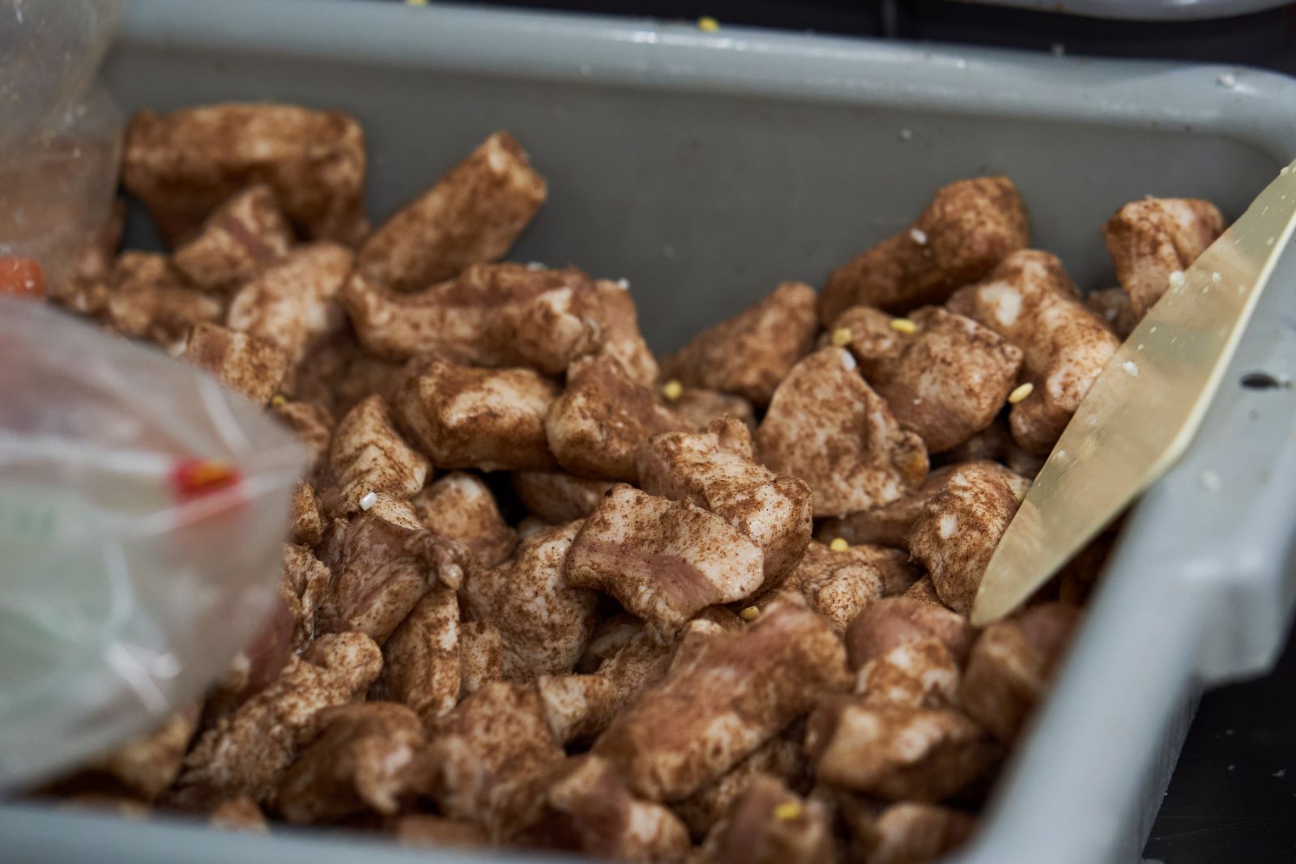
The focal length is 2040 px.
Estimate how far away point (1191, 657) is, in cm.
42.6
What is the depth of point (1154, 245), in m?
0.56
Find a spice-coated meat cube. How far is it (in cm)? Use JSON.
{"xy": [723, 701], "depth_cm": 46.3}
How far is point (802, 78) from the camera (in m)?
0.61
